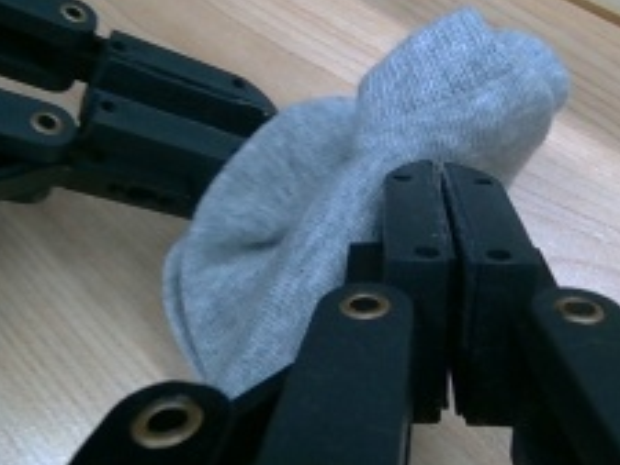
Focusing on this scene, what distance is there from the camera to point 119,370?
14.1 centimetres

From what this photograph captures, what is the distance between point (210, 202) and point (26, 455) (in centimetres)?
7.1

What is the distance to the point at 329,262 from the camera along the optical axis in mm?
84

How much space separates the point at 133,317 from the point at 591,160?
0.12 meters

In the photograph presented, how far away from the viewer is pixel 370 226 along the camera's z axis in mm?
85

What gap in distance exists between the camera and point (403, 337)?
0.06 m

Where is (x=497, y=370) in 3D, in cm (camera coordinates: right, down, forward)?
(2.3, 1.7, 7.3)

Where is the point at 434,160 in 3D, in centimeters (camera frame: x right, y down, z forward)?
(1.9, -1.1, 9.0)

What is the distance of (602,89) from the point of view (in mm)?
159

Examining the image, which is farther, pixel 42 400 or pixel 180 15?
pixel 180 15

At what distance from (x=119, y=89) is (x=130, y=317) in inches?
2.07

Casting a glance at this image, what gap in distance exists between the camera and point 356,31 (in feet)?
0.60

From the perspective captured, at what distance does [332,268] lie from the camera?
8.4 cm

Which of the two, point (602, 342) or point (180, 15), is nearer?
point (602, 342)

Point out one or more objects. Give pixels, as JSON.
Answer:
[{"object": "sock", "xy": [315, 193]}]

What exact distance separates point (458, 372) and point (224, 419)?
0.106 feet

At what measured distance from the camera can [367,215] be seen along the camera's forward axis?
0.09 meters

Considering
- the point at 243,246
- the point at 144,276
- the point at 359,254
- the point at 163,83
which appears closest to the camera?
the point at 359,254
